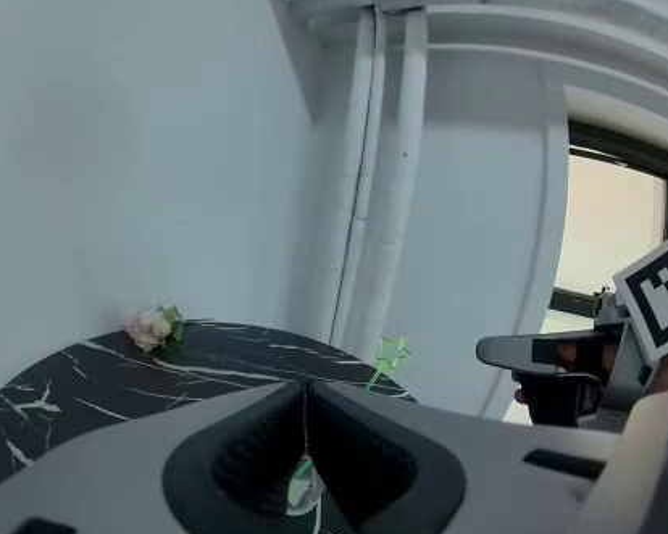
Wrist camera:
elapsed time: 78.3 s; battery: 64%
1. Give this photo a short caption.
Grippers near a black marbled table
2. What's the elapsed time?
The elapsed time is 78.3 s.
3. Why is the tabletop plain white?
It isn't plain white; the tabletop is black with white marble-like veins.
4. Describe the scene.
A gripper's dark fingers are in the foreground, in front of a dark, white-veined table with pale pink flowers and a green star-topped item. Behind it are white walls with vertical pipes, and a window is on the right. Another gripper-like device with a black-and-white marker is also visible on the right.
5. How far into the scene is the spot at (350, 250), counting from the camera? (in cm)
Around 94 centimetres
